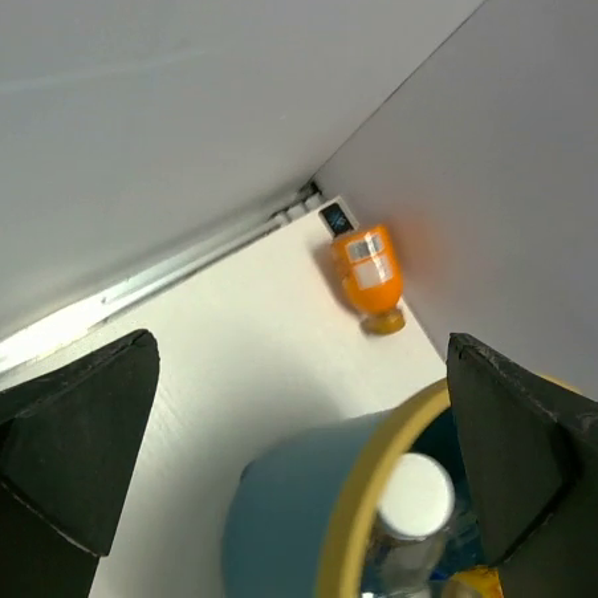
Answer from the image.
Reading the image from its top edge downward, does the orange bottle near x=365, y=259 come after the white cap near x=418, y=497?
A) no
B) yes
A

Would the lens need a longer focus distance for the white cap near x=418, y=497 than for the orange bottle near x=365, y=259?
A) no
B) yes
A

Cutting away the image from the bottom up, is the white cap near x=418, y=497 gone before the orange bottle near x=365, y=259?
A) no
B) yes
B

Would the orange bottle near x=365, y=259 lead if the white cap near x=418, y=497 and the orange bottle near x=365, y=259 got reeled in toward the camera together?
A) yes
B) no
B

